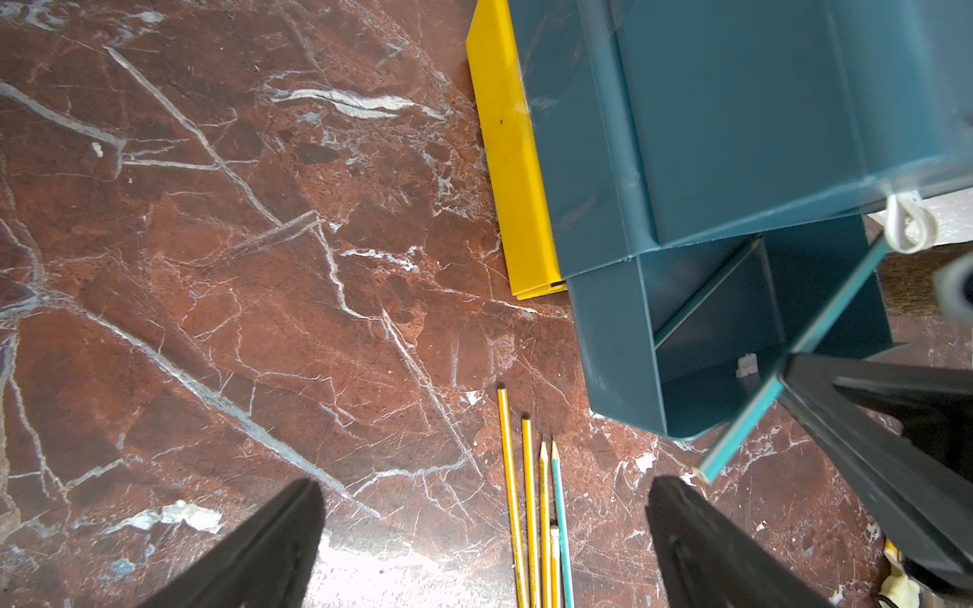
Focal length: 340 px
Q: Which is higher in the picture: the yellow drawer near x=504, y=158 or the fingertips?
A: the yellow drawer near x=504, y=158
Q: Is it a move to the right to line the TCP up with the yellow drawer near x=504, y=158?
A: yes
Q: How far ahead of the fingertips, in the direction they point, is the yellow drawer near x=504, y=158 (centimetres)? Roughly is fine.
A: ~20 cm
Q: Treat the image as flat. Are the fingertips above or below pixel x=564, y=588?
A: above
